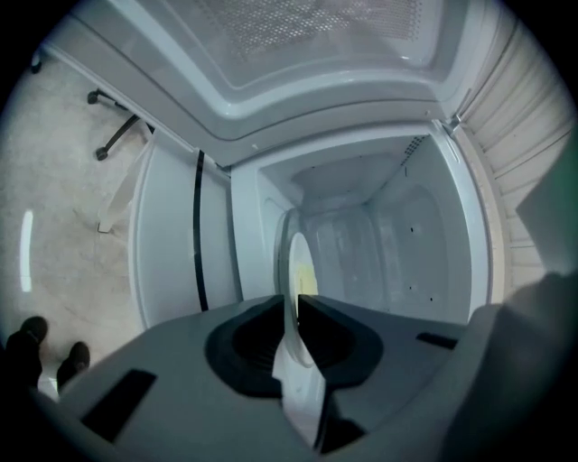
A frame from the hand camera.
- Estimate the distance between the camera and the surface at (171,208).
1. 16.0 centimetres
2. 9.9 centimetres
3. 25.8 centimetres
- 2.
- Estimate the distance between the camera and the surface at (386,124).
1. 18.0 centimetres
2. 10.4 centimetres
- 2.
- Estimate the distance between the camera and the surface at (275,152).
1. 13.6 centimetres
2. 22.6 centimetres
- 1.
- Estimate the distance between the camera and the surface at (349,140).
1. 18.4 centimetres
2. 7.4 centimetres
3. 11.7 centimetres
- 3.
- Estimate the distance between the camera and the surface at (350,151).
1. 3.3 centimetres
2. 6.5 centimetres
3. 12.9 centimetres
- 3.
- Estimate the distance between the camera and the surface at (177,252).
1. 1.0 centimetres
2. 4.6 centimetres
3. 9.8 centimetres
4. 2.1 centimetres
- 3.
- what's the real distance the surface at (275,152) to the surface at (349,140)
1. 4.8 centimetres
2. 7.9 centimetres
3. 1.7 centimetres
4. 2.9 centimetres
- 2.
